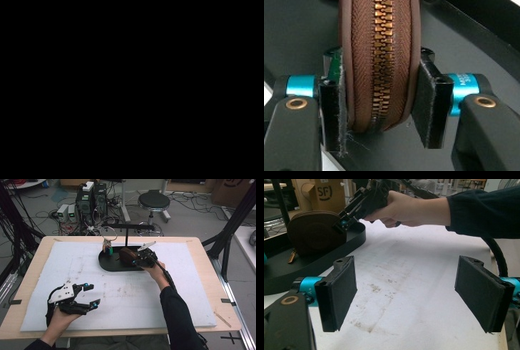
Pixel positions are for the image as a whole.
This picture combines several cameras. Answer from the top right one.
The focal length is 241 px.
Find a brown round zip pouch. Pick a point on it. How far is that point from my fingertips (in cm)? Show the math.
Where the fingertips would meet: at (376, 93), depth ≈ 11.2 cm
Brown round zip pouch: at (380, 30), depth ≈ 9.0 cm
Ahead = object depth - fingertip depth = 9.0 - 11.2 = -2.2 cm
Right of the fingertips ≈ 0.0 cm
Down from the fingertips ≈ -2.5 cm
Distance = √(ahead² + right² + down²) = √((-2.2)² + 0.0² + (-2.5)²) = 3.3 cm
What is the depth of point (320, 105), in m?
0.082
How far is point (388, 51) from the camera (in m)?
0.092
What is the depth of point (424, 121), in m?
0.092
